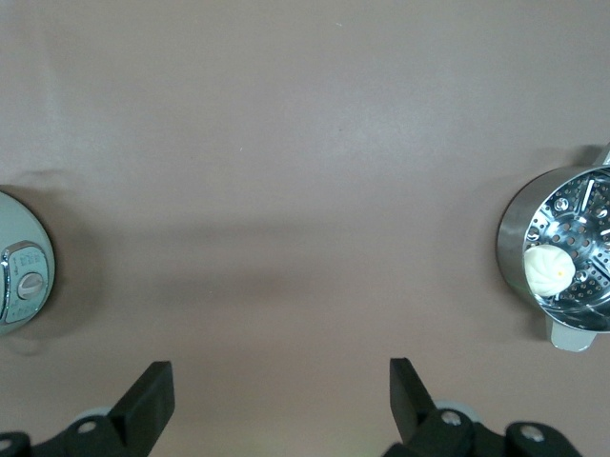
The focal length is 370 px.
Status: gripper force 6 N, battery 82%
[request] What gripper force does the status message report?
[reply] 6 N
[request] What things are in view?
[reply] A pale green rounded appliance with a dial, a metal steamer-like basket holding a white lump, and black gripper fingers are on or above a plain surface.
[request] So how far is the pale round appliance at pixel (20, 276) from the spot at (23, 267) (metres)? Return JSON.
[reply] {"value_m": 0.014}
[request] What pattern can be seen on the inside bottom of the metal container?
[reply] Small round holes
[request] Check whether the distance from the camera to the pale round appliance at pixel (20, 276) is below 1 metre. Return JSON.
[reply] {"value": true}
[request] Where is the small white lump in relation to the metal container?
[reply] The white lump is inside the metal container.
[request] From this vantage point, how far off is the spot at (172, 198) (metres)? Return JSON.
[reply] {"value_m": 0.592}
